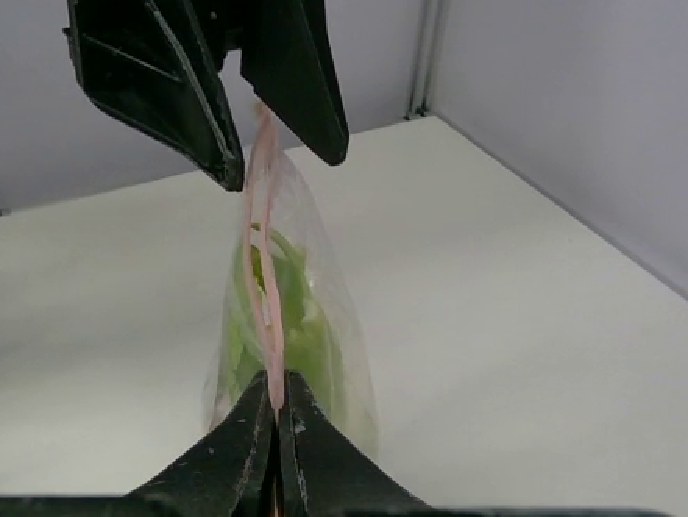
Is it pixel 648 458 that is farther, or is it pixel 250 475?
pixel 648 458

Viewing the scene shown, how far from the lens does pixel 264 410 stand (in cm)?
11.3

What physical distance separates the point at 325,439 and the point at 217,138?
119mm

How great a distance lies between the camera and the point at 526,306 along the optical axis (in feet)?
2.105

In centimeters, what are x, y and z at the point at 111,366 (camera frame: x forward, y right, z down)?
(53.4, -21.1, 9.7)

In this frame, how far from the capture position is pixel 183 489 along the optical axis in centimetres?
7.6

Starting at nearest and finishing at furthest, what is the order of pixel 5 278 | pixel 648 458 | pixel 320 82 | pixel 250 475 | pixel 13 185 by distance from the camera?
pixel 250 475 → pixel 320 82 → pixel 648 458 → pixel 5 278 → pixel 13 185

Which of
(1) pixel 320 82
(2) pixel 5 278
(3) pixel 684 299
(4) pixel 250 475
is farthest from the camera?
(3) pixel 684 299

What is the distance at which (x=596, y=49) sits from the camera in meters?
0.726

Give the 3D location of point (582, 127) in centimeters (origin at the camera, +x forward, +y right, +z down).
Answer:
(77.0, 28.5, -15.6)

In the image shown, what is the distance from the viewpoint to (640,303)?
662 millimetres

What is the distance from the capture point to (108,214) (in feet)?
2.326

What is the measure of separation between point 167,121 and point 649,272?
0.651 m

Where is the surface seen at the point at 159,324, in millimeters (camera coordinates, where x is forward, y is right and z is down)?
(578, -179, 64)

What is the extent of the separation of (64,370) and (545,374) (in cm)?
43.7

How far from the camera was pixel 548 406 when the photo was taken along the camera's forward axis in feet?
1.775

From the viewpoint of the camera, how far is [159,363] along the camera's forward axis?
1.777ft

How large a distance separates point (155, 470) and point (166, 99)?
343 mm

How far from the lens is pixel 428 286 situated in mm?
653

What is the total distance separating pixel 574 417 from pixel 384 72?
24.12 inches

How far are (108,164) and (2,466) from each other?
1.527ft

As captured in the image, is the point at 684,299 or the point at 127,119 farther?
the point at 684,299

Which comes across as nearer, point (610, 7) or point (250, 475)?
point (250, 475)
